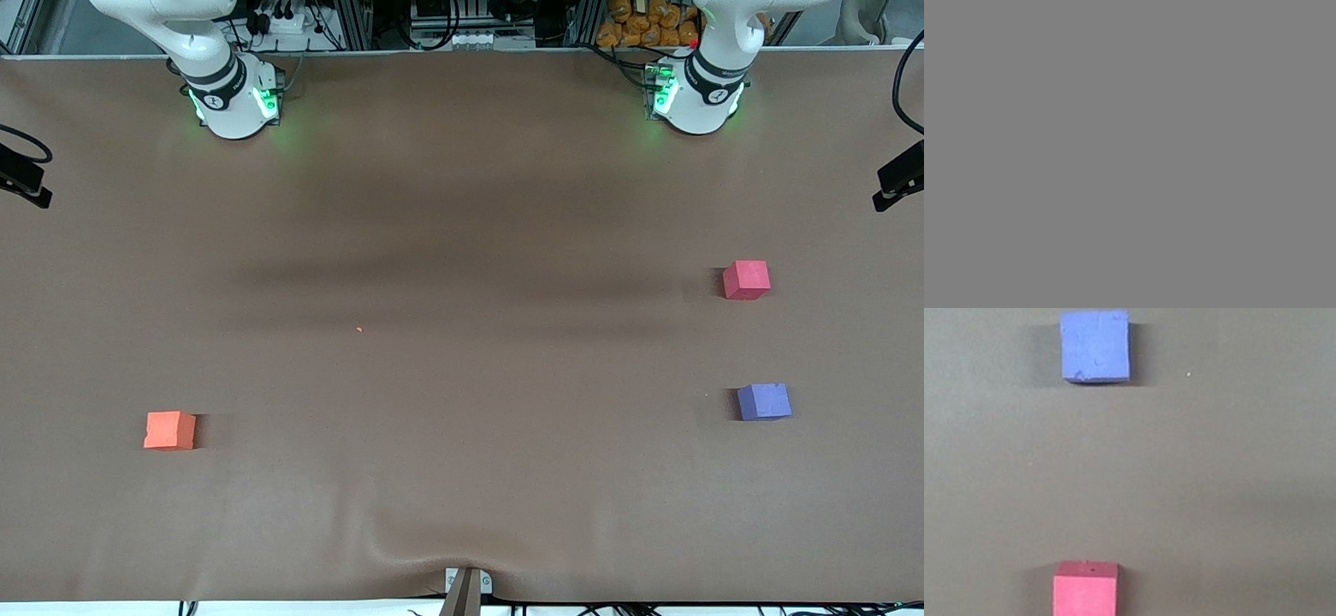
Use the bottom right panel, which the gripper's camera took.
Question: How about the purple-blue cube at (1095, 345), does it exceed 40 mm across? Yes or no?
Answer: Yes

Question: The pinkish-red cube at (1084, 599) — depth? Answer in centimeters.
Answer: 57.8 cm

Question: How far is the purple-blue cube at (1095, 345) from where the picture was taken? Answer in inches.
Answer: 21.3 in

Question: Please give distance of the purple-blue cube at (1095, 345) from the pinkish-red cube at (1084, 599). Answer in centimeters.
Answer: 23.7 cm

